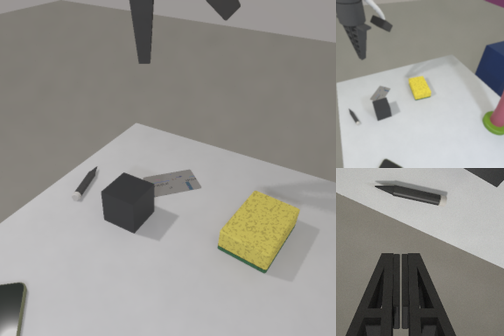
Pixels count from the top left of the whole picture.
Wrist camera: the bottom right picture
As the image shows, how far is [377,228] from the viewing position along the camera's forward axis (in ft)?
4.860

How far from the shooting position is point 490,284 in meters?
1.823

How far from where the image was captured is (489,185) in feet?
1.033

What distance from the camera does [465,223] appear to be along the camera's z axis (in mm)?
355

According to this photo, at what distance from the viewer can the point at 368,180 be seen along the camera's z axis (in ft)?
1.012

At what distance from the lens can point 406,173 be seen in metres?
0.302

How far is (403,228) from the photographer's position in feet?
4.859

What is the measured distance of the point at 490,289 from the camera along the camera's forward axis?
1.858 m
